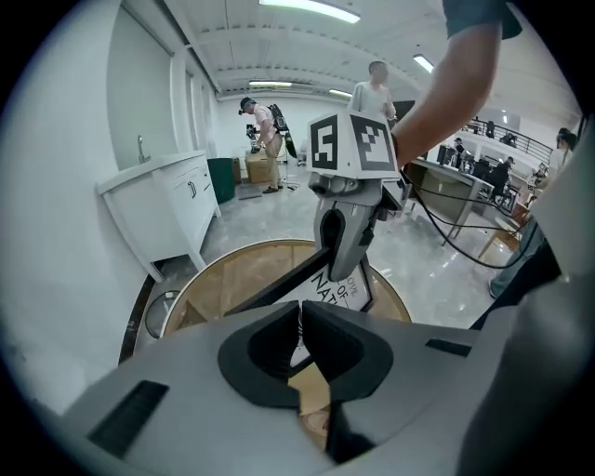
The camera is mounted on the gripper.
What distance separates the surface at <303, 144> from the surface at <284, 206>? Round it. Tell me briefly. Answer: Somewhere around 372 centimetres.
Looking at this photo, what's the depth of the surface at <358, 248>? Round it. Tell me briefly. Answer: Roughly 16 centimetres from the viewpoint.
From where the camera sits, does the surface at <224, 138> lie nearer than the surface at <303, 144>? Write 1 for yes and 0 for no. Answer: 1
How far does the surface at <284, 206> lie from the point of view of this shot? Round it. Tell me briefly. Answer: I'd estimate 186 centimetres.
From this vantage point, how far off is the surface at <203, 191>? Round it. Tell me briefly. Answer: Looks like 113 centimetres.
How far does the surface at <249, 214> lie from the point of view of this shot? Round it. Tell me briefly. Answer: 169 centimetres or so.
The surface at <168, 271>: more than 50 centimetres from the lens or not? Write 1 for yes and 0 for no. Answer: 1
